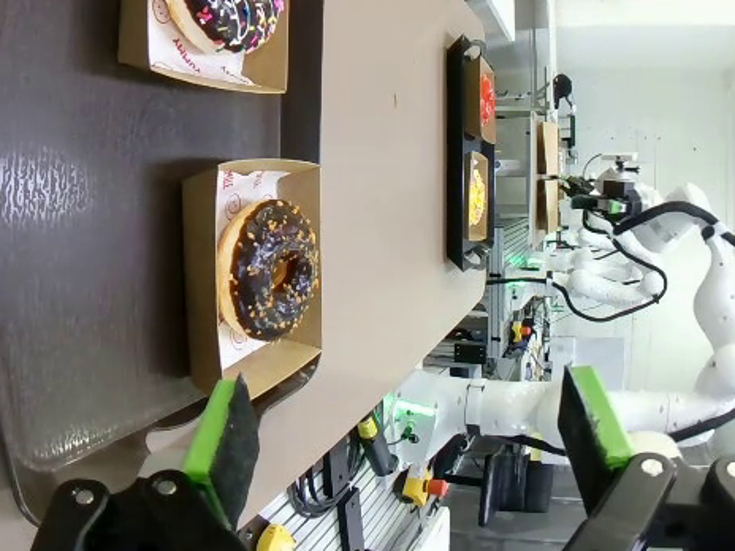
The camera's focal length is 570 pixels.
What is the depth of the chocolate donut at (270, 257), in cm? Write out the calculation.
True size: about 8.9 cm
Opposite edges: (268, 201), (268, 339)
Size in the image = 339 - 201 = 138 px
Depth = focal length * true size / size in the image = 570 * 8.9 / 138 = 36.8 cm
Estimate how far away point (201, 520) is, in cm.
7.7
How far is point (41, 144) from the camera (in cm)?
21.9
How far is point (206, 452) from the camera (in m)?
0.096
